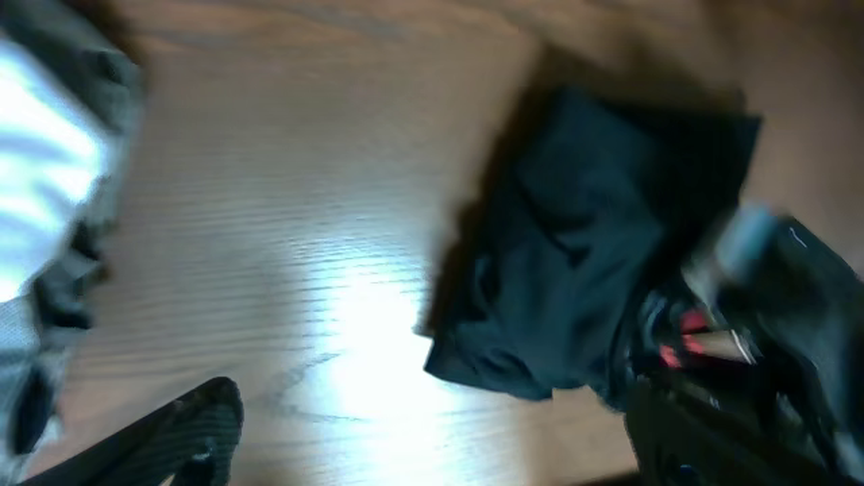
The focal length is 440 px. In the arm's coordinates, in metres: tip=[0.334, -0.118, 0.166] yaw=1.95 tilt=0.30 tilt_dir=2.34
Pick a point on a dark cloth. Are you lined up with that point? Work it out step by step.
Dark cloth: at (625, 177)
Where the gripper would land: (351, 200)
Error right in the image ≈ 0.156 m
Error up in the image ≈ 0.014 m
Image right, in the arm's axes = (cos(yaw), sin(yaw)) = (cos(1.95), sin(1.95)) = (-0.370, 0.929)
Image up, in the arm's axes = (-sin(yaw), cos(yaw)) = (-0.929, -0.370)
Move = error right · image right + error up · image up = 0.156 · (-0.370, 0.929) + 0.014 · (-0.929, -0.370) = (-0.071, 0.140) m
New position = tip + move = (0.334, -0.118) + (-0.071, 0.140) = (0.263, 0.022) m
Distance to move = √((-0.071)² + 0.140²) = 0.157 m
Lined up (within 0.02 m)? 0.157 ≥ 0.02, so no
